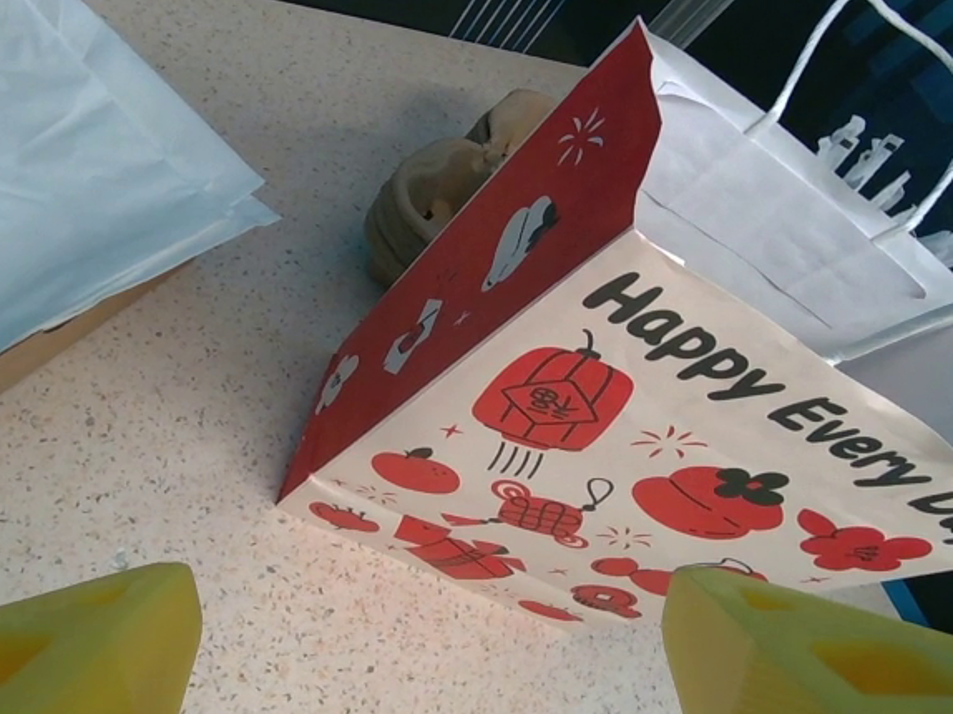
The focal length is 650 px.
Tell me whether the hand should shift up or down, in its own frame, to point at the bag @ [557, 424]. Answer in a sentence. Move down.
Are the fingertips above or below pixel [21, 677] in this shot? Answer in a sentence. The fingertips appear above pixel [21, 677] in the shot.
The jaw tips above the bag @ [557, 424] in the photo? No.
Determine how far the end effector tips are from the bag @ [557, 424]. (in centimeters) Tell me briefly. About 14.2cm.
